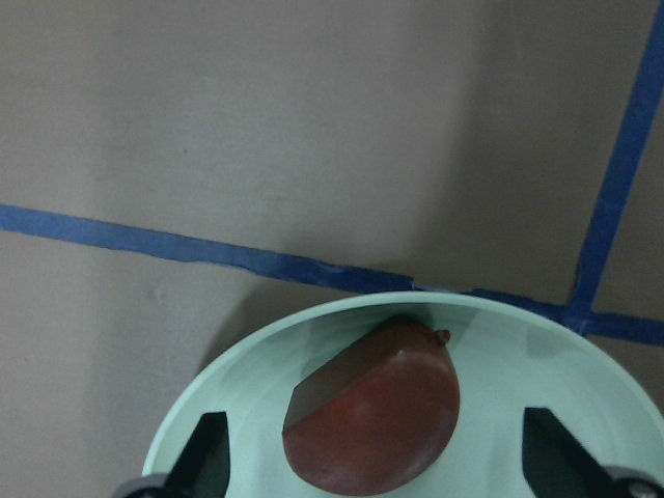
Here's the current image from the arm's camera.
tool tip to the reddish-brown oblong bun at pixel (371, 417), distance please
12 millimeters.
